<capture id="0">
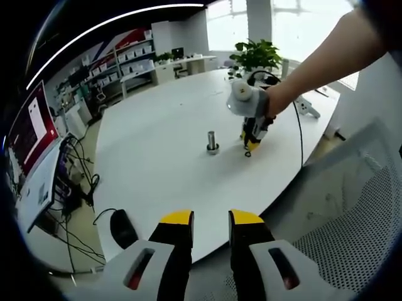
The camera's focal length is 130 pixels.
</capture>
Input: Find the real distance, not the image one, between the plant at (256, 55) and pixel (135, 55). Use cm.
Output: 491.1cm
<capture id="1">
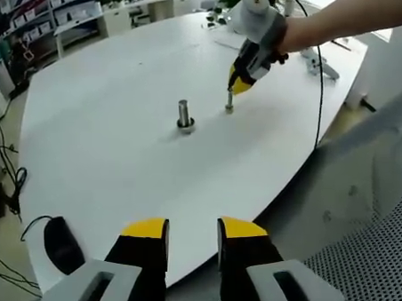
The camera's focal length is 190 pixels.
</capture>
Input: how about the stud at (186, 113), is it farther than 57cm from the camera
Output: no
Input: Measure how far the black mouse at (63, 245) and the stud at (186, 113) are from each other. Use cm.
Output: 32.2cm
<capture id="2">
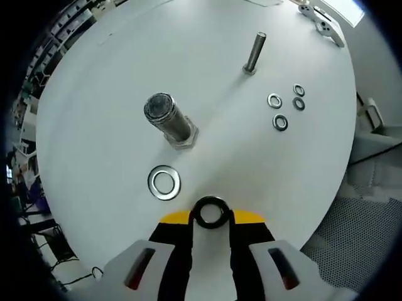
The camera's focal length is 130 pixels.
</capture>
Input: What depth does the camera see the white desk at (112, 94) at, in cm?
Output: 14.3cm
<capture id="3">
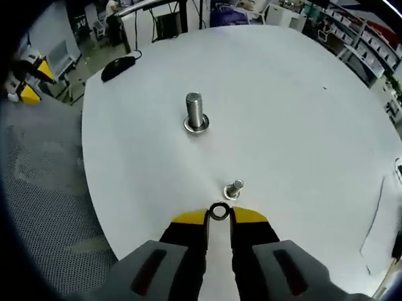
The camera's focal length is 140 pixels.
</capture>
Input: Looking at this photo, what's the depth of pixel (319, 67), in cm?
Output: 31.8cm
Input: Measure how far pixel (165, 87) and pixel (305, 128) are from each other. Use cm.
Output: 28.5cm
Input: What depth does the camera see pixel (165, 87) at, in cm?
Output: 26.7cm
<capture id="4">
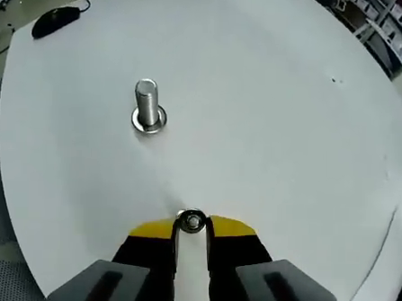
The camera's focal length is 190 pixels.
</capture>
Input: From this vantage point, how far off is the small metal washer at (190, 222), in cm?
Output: 12.4cm
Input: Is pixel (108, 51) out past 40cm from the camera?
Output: no
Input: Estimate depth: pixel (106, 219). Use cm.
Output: 16.2cm
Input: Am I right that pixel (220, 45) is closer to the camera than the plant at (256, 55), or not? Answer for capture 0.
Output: no
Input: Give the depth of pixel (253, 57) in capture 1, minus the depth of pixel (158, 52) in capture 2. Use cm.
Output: 14.8cm
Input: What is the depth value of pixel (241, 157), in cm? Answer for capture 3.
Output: 19.6cm
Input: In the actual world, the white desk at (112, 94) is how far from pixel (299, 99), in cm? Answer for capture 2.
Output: 26.1cm
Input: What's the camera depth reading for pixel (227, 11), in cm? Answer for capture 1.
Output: 77.8cm
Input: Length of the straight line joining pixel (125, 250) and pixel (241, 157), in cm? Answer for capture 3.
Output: 21.9cm
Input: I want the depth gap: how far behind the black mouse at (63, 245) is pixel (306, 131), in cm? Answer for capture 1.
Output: 16.2cm
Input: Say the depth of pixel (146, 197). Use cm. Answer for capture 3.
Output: 17.9cm
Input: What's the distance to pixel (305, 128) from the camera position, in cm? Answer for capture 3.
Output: 21.1cm
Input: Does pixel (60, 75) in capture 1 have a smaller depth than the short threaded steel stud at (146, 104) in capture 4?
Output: no
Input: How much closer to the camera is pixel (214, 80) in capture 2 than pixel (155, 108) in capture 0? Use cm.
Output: 51.2cm
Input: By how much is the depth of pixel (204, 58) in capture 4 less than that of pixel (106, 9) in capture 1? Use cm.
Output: 201.9cm
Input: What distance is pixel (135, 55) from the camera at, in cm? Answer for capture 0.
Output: 329.6cm
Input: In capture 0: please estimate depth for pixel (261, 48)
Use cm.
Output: 73.4cm
